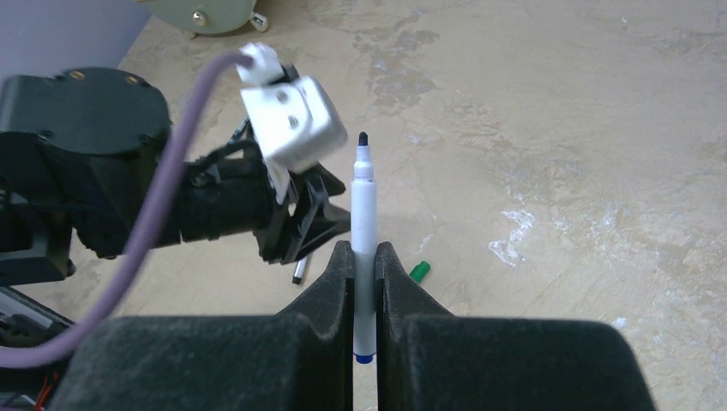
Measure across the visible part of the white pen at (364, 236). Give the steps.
Real size ~ 7.9 cm
Edges: (364, 133), (364, 363)
Size in pixels = 363 - 133 = 230 px
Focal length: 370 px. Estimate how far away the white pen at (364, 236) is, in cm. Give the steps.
Depth = focal length * real size / size in pixels = 370 * 7.9 / 230 = 12.7 cm
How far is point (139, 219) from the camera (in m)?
0.20
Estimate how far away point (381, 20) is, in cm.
54.6
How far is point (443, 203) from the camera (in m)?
0.41
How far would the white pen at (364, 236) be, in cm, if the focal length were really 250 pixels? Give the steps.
Depth = focal length * real size / size in pixels = 250 * 7.9 / 230 = 8.6 cm
